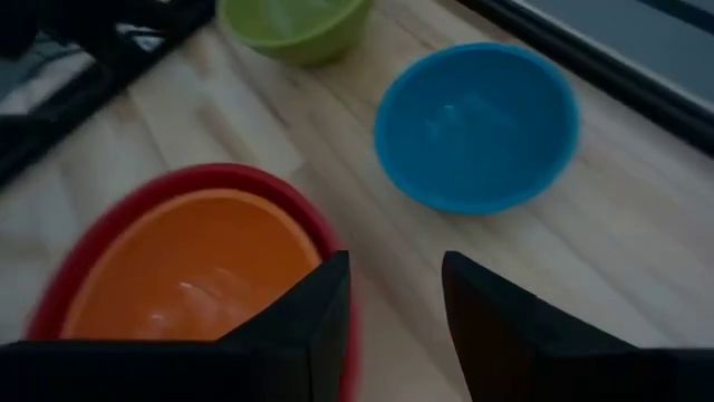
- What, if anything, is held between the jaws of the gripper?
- Nothing is held.
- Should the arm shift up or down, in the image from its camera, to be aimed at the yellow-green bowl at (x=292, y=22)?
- Up
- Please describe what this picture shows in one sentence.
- Several colourful bowls, including an orange one nested in a red one, a blue one and a yellow-green one, rest on a light wooden surface beneath the open black jaws of a gripper.
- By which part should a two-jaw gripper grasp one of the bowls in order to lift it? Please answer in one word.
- Rim
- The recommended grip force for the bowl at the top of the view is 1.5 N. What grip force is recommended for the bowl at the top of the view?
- 1.5 N
